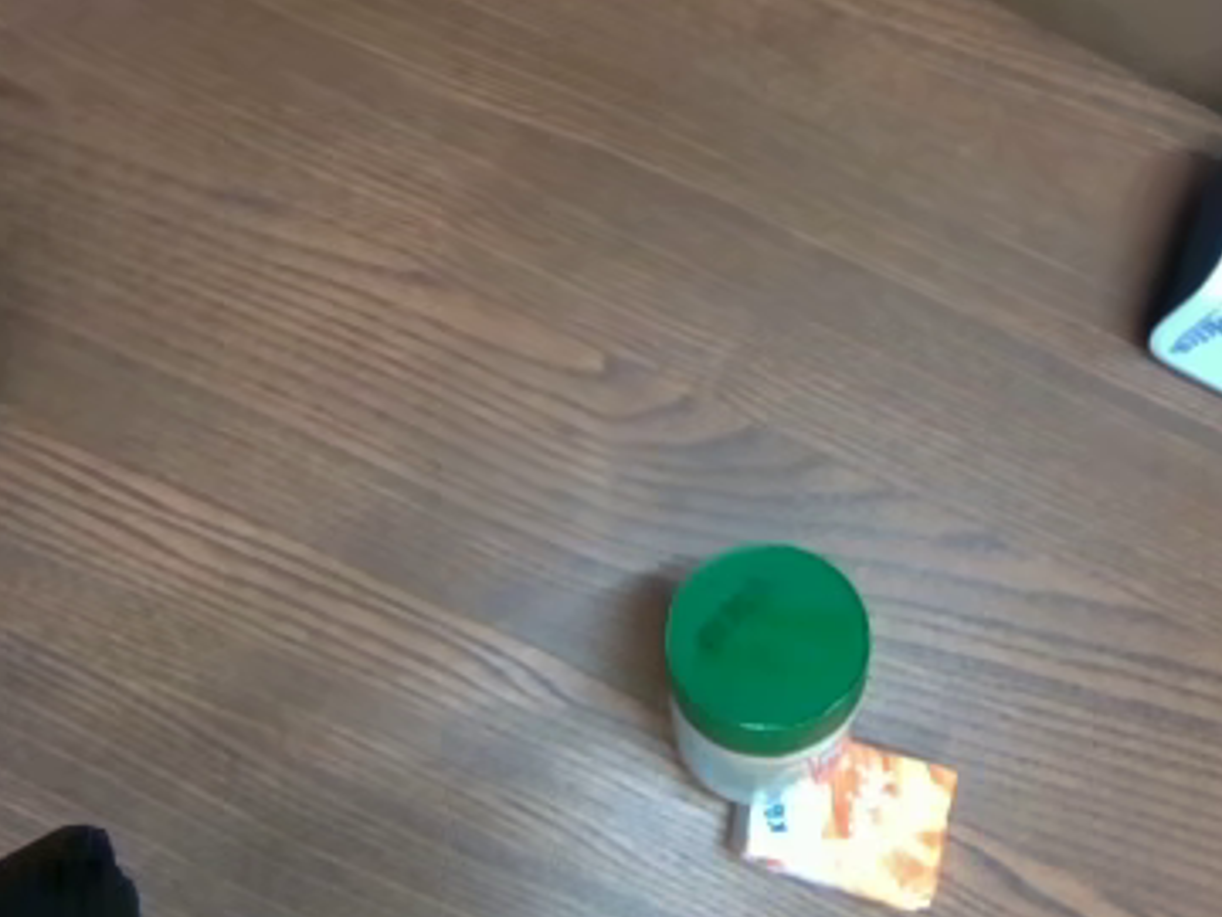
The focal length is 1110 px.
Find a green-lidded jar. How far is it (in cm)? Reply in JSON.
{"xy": [768, 619], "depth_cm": 35.4}
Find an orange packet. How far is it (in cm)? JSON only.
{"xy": [843, 833], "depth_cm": 40.3}
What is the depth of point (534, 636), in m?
0.427
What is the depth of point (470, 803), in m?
0.409
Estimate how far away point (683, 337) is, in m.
0.467
